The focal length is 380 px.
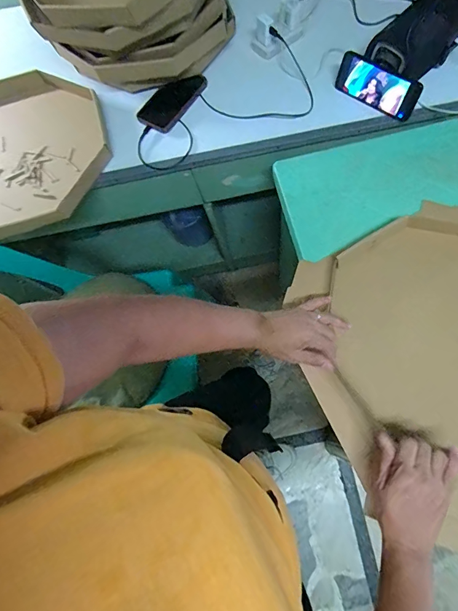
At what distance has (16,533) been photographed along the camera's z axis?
0.174 m

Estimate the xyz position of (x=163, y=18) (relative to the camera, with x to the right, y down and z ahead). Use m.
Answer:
(-0.113, -0.492, 0.591)

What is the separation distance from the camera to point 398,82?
620 mm

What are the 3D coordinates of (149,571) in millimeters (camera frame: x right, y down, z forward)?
(-37, 125, 210)

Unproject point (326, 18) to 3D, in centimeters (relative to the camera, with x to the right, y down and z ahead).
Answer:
(21.8, -64.4, 74.0)

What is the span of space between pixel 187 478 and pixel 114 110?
72.6 centimetres

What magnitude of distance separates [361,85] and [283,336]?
525mm

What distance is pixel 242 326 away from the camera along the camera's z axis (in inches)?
20.19

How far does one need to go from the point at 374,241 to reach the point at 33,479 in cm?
57.7

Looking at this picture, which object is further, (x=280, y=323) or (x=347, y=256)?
(x=347, y=256)

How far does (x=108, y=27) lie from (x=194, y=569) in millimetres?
713

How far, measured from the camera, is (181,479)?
240 millimetres

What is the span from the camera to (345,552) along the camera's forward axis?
3.752ft

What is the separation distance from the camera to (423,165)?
63.4 centimetres

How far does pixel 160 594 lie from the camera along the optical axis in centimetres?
20.9

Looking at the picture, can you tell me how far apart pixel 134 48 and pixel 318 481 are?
1222 millimetres

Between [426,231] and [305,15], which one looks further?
[305,15]

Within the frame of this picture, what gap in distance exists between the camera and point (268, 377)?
4.152 feet

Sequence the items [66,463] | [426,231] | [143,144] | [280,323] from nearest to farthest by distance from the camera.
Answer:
[66,463] < [280,323] < [426,231] < [143,144]

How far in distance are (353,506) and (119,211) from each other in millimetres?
1045

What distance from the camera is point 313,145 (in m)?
0.715

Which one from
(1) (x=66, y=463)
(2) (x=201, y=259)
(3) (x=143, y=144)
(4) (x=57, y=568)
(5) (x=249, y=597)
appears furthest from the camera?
(2) (x=201, y=259)
